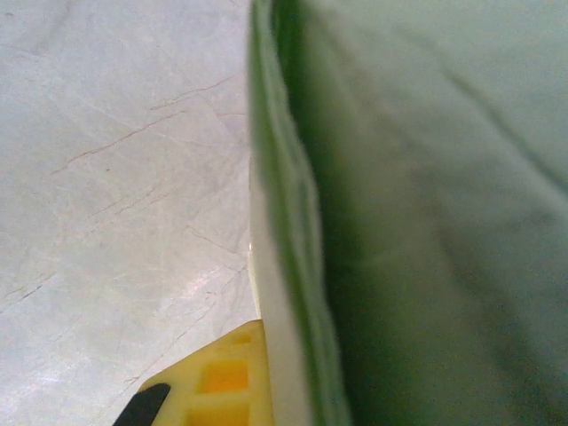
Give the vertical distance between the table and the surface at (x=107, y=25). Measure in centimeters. Approximately 0.0 cm
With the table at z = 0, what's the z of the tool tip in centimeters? Approximately 12.1 cm
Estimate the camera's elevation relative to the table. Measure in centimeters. Approximately 17.9 cm
